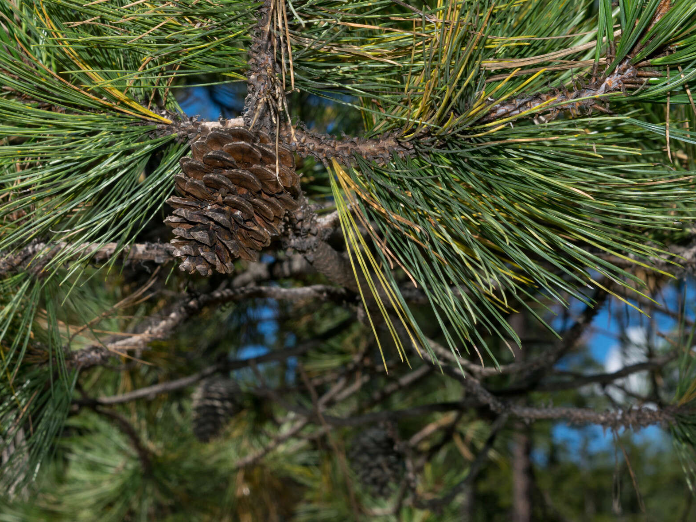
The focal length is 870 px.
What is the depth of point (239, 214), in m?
0.47
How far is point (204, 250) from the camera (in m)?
0.47
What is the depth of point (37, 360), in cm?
70.5
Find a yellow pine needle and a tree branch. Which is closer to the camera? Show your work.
Yellow pine needle: at (362, 259), depth ≈ 52.7 cm
Tree branch: at (186, 312), depth ≈ 70.8 cm
Comparison: 52.7 < 70.8
Closer: yellow pine needle
